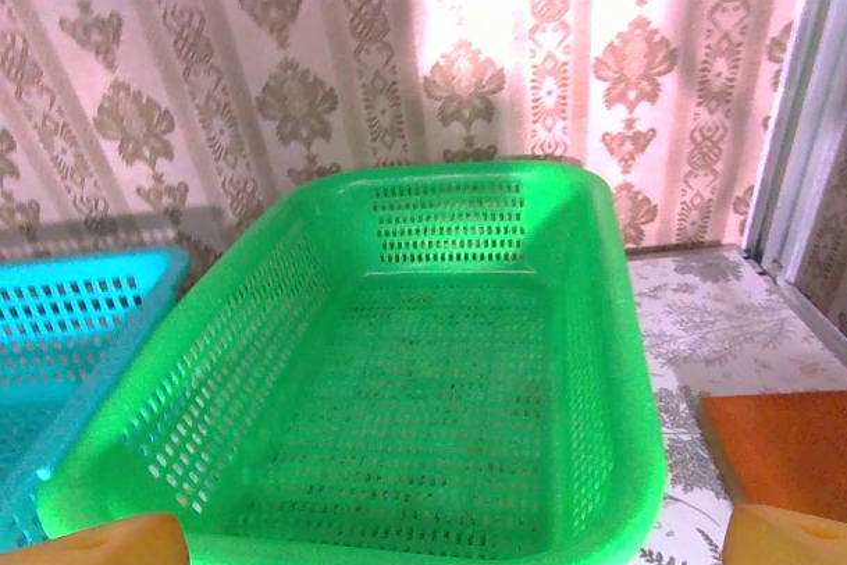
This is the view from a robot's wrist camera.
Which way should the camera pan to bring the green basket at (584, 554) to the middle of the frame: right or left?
Right
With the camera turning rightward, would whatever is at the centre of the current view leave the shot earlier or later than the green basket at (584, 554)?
Earlier
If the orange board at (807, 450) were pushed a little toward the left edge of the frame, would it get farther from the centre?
No
